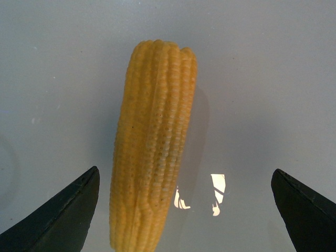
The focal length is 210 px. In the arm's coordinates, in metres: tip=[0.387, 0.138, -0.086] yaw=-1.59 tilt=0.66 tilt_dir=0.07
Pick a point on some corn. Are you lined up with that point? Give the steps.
Corn: pixel (155, 142)
Spot straight below the gripper: (183, 169)
Offset right in the picture ≈ -0.018 m
Offset up in the picture ≈ 0.018 m
Picture right, in the arm's axes = (cos(yaw), sin(yaw)) = (cos(-1.59), sin(-1.59)) = (-0.019, -1.000)
Picture up, in the arm's axes = (-sin(yaw), cos(yaw)) = (1.000, -0.019)
Move = offset right · picture right + offset up · picture up = -0.018 · (-0.019, -1.000) + 0.018 · (1.000, -0.019) = (0.018, 0.018) m
New position = tip + move = (0.387, 0.138) + (0.018, 0.018) = (0.405, 0.156) m
Distance to move = √(0.018² + 0.018²) = 0.025 m
Lined up (within 0.02 m)? 0.025 ≥ 0.02, so no
